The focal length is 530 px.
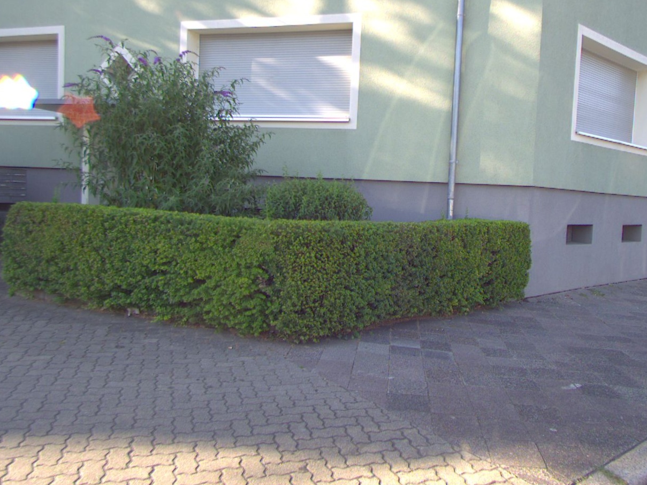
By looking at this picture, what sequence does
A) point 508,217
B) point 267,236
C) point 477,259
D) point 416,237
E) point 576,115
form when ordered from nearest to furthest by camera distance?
point 267,236 → point 416,237 → point 477,259 → point 508,217 → point 576,115

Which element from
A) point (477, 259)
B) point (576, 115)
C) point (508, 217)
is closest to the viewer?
point (477, 259)

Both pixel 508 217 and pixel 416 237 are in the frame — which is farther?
pixel 508 217

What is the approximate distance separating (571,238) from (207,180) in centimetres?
624

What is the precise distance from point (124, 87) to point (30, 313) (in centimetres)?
282

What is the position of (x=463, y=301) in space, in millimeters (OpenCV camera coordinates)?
(1694, 685, 6393)

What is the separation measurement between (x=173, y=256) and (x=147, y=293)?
50 centimetres

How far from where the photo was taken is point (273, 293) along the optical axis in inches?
195

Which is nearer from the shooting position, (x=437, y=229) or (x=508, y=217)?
(x=437, y=229)

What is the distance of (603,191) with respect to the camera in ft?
28.9

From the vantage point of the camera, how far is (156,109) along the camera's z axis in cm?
605

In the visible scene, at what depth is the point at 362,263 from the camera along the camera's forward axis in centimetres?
521

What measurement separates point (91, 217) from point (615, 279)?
28.0ft

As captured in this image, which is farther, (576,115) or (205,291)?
(576,115)

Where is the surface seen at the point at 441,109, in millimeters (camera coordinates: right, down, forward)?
(1753, -1902, 7763)

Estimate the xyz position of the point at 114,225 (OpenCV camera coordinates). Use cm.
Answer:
(-206, -17, 537)

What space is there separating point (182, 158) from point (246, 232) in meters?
1.92

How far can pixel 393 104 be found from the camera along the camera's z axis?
26.2 feet

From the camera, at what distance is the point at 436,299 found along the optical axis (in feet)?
21.4

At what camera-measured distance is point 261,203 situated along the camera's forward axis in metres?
6.36

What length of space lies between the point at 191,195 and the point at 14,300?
212cm

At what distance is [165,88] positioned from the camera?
247 inches

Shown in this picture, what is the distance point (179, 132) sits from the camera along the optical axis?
6001 mm
